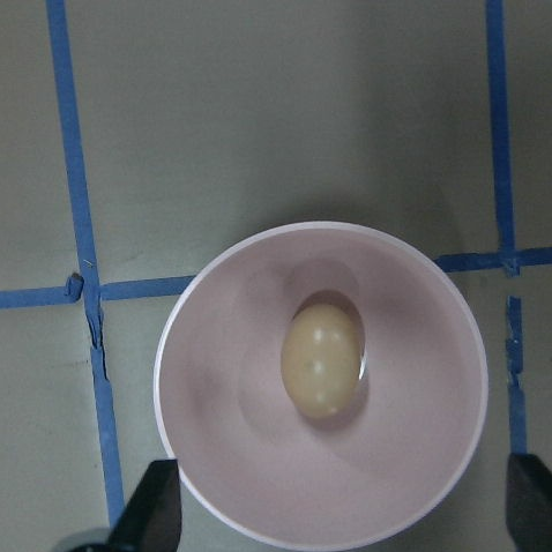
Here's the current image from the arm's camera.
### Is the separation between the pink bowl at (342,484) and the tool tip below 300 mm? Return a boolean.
True

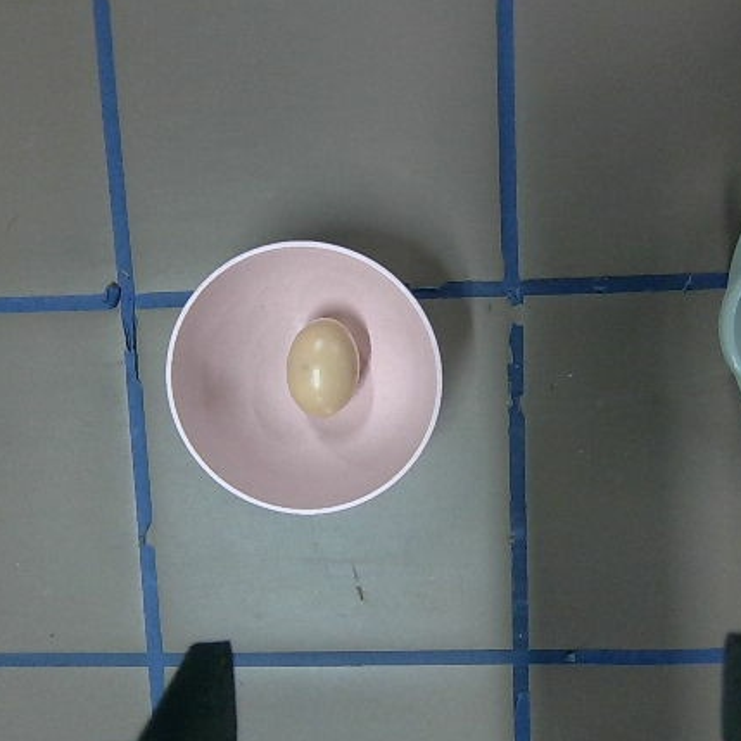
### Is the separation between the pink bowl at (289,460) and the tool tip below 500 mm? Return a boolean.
True

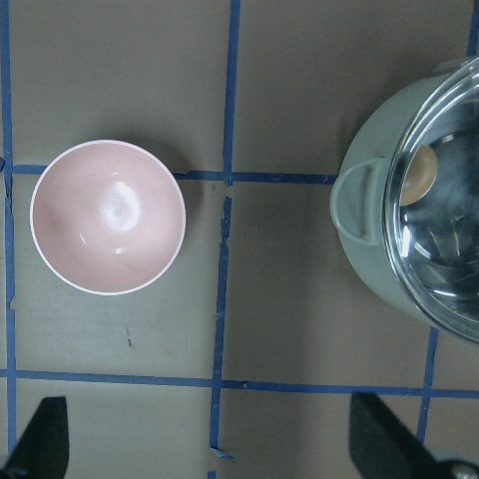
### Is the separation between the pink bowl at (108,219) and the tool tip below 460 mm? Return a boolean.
True

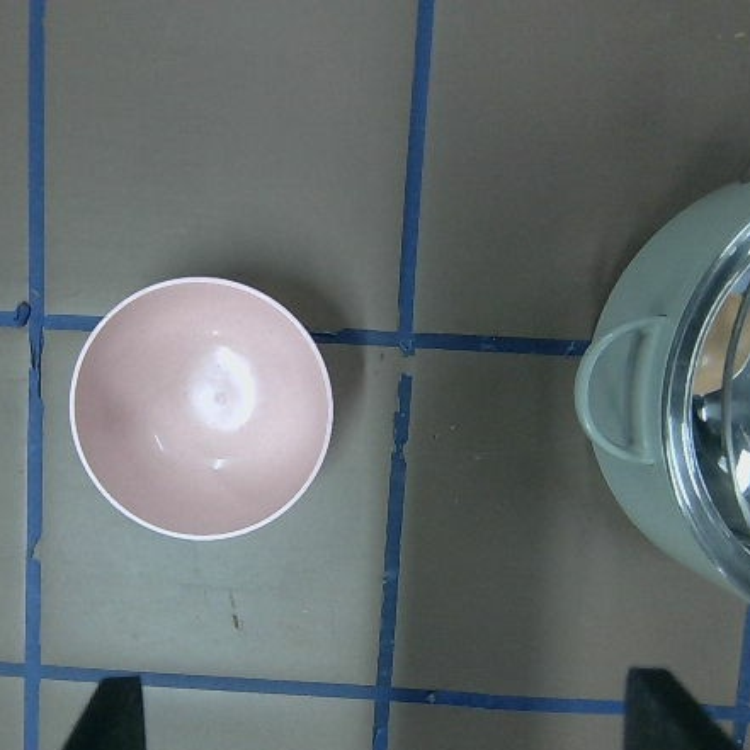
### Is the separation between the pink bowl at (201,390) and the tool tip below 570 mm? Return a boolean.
True

